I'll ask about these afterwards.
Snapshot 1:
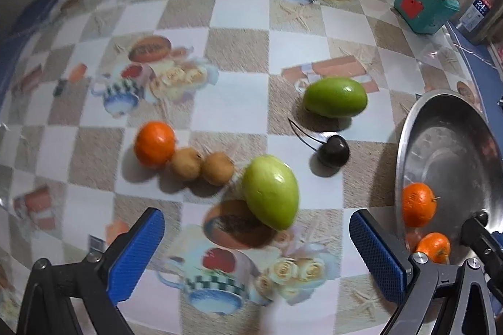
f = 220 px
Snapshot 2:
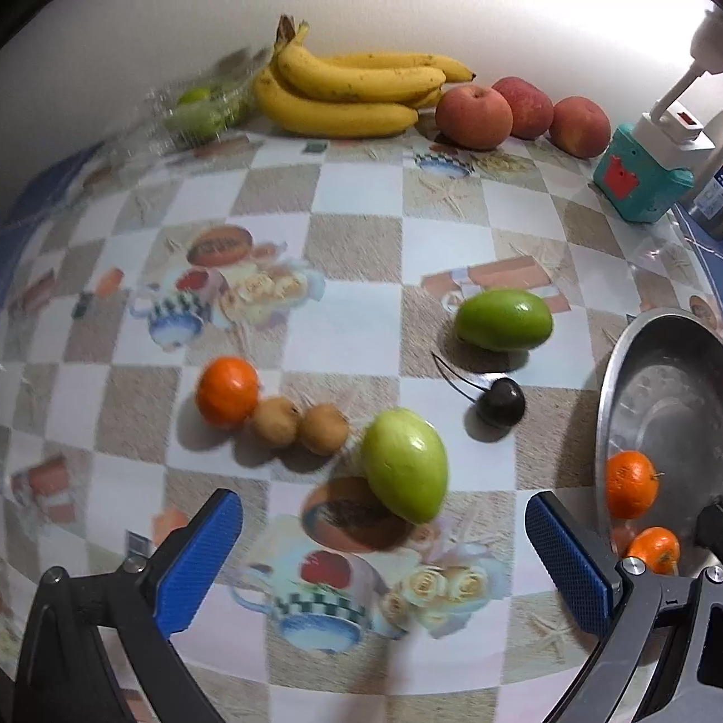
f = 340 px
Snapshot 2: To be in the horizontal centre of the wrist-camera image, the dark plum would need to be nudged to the left.
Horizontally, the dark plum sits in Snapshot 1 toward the right.
